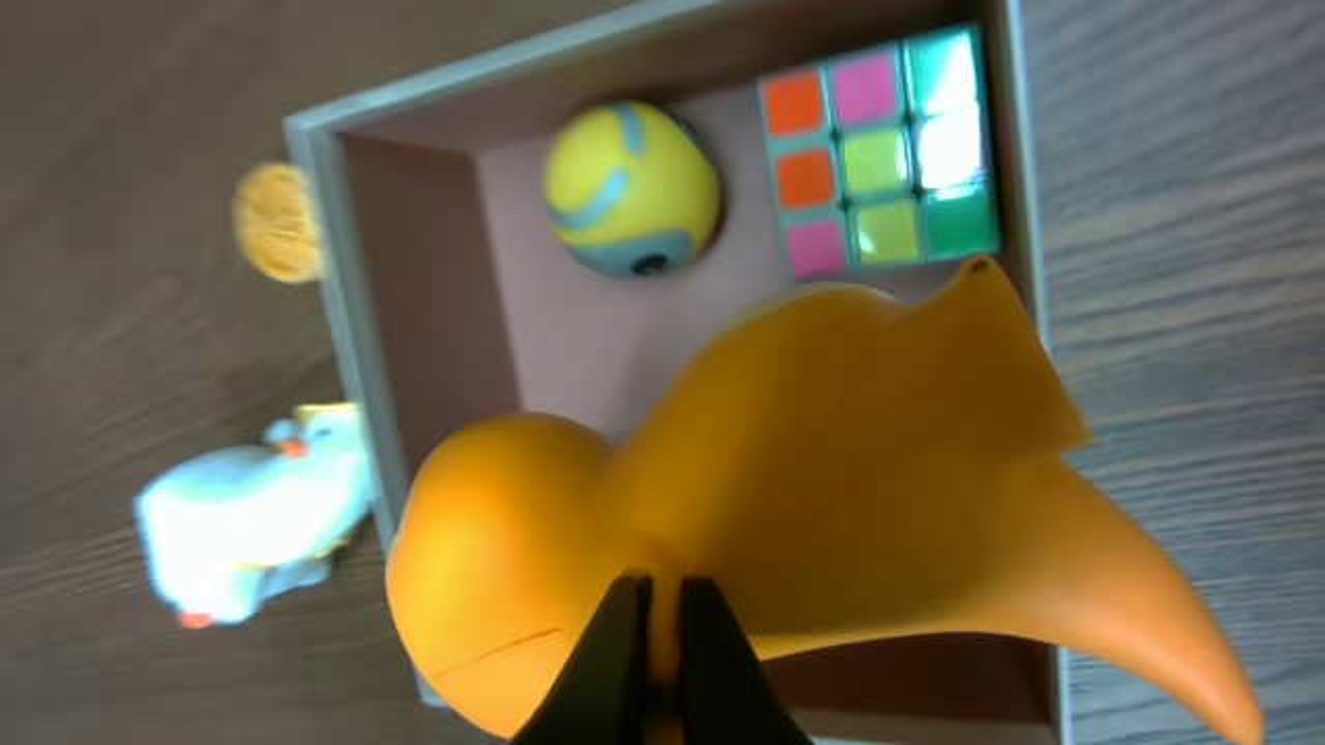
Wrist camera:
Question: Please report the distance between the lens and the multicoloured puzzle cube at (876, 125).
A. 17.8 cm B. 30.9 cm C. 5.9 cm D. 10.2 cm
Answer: A. 17.8 cm

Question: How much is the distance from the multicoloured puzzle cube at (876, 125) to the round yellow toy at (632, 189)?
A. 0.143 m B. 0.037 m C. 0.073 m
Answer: C. 0.073 m

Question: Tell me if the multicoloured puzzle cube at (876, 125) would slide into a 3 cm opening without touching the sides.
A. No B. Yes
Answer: A. No

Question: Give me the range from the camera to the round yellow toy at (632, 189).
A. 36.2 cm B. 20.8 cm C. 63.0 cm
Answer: B. 20.8 cm

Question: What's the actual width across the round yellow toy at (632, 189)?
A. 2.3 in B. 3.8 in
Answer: A. 2.3 in

